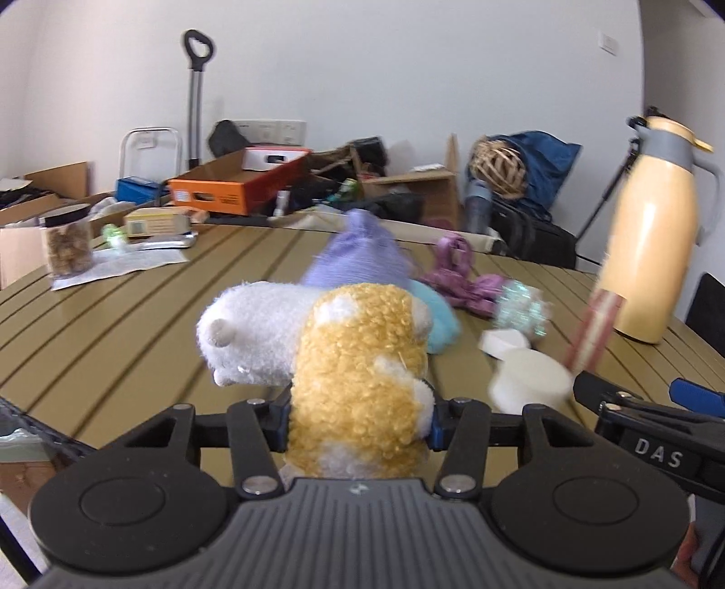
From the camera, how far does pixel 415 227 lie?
2.130 feet

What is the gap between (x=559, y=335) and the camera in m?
0.344

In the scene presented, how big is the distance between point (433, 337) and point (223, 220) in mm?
553

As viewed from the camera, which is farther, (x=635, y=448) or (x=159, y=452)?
(x=635, y=448)

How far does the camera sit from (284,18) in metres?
0.852

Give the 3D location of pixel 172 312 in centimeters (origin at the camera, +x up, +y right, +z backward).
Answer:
(-1.0, -18.9, -30.5)

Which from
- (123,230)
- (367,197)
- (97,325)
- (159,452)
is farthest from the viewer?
(367,197)

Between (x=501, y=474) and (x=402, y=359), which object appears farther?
(x=501, y=474)

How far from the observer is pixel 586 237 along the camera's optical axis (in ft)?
3.703

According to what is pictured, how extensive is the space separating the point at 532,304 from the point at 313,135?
991mm

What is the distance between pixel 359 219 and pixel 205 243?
0.308 m

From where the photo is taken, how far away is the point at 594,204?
1.082 meters

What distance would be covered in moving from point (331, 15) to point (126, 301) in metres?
1.137

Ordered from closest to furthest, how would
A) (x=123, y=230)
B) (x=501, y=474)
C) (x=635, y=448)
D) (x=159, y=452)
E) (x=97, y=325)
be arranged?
(x=159, y=452) < (x=635, y=448) < (x=501, y=474) < (x=97, y=325) < (x=123, y=230)

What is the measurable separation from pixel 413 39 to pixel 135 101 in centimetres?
107.9

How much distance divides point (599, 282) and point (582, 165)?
950 mm

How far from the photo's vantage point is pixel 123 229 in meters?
0.523

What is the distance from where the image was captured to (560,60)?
0.869 metres

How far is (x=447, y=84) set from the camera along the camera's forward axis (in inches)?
37.61

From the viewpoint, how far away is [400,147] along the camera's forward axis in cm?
94.6

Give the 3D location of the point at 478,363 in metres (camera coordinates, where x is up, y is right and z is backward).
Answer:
(-0.053, 0.103, -0.282)

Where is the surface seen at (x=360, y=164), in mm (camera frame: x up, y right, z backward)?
(378, -1, -875)
